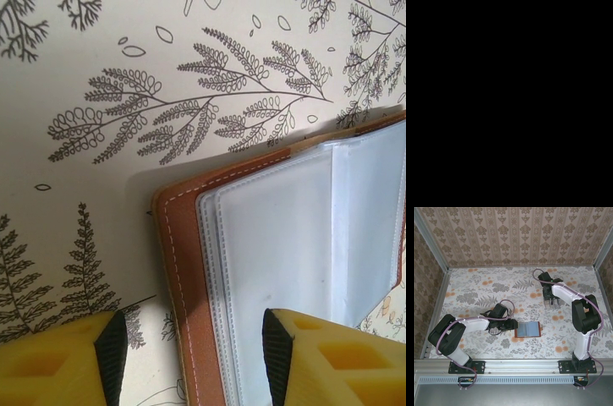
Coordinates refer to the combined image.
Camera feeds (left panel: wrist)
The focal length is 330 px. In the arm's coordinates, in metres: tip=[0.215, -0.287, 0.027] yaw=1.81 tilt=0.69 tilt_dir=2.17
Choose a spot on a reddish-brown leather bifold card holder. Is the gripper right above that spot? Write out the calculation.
Reddish-brown leather bifold card holder: pixel (178, 255)
Where the gripper would land: (183, 316)
Error right in the picture ≈ -0.001 m
Error up in the picture ≈ 0.020 m
Picture right, in the arm's axes = (cos(yaw), sin(yaw)) = (cos(1.81), sin(1.81)) = (-0.237, 0.972)
Picture up, in the arm's axes = (-sin(yaw), cos(yaw)) = (-0.972, -0.237)
Move = error right × picture right + error up × picture up = -0.001 × (-0.237, 0.972) + 0.020 × (-0.972, -0.237) = (-0.019, -0.006) m
Goal = tip + move = (0.215, -0.287) + (-0.019, -0.006) = (0.196, -0.293) m
Distance to move = √((-0.019)² + (-0.006)²) = 0.01992 m
Lined up (within 0.02 m)? 0.01992 < 0.02, so yes
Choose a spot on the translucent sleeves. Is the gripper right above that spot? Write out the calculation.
Translucent sleeves: pixel (295, 229)
Where the gripper would land: (183, 316)
Error right in the picture ≈ 0.050 m
Error up in the picture ≈ 0.018 m
Picture right, in the arm's axes = (cos(yaw), sin(yaw)) = (cos(1.81), sin(1.81)) = (-0.237, 0.972)
Picture up, in the arm's axes = (-sin(yaw), cos(yaw)) = (-0.972, -0.237)
Move = error right × picture right + error up × picture up = 0.050 × (-0.237, 0.972) + 0.018 × (-0.972, -0.237) = (-0.029, 0.044) m
Goal = tip + move = (0.215, -0.287) + (-0.029, 0.044) = (0.186, -0.243) m
Distance to move = √((-0.029)² + 0.044²) = 0.053 m
Lined up (within 0.02 m)? 0.053 ≥ 0.02, so no
